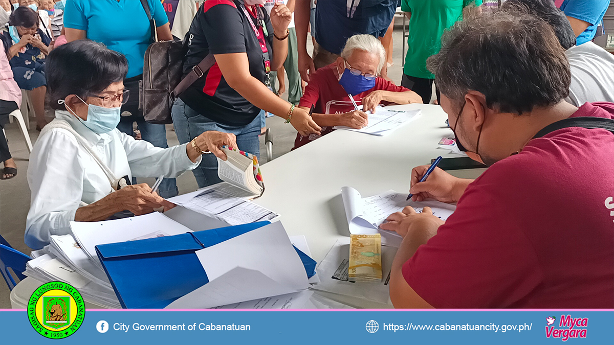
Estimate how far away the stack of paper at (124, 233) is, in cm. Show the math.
Endpoints: (78, 244), (192, 231)
Physical size ≈ 28.9 cm
Apparent size = sqrt((192 - 78)^2 + (244 - 231)^2) = 115 px
Focal length ≈ 460 px
Depth = focal length * physical size / apparent size = 460 * 28.9 / 115 = 115.6 cm
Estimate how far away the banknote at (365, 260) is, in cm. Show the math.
Endpoints: (365, 234), (365, 280)
Physical size ≈ 10.8 cm
Apparent size = 280 - 234 = 46 px
Depth = focal length * physical size / apparent size = 460 * 10.8 / 46 = 108.0 cm
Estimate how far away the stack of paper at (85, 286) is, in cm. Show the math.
Endpoints: (27, 264), (120, 304)
Physical size ≈ 21.8 cm
Apparent size = sqrt((120 - 27)^2 + (304 - 264)^2) = 101 px
Depth = focal length * physical size / apparent size = 460 * 21.8 / 101 = 99.3 cm
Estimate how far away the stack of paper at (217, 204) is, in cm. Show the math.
Endpoints: (168, 200), (280, 216)
Physical size ≈ 33.1 cm
Apparent size = sqrt((280 - 168)^2 + (216 - 200)^2) = 113 px
Depth = focal length * physical size / apparent size = 460 * 33.1 / 113 = 134.7 cm
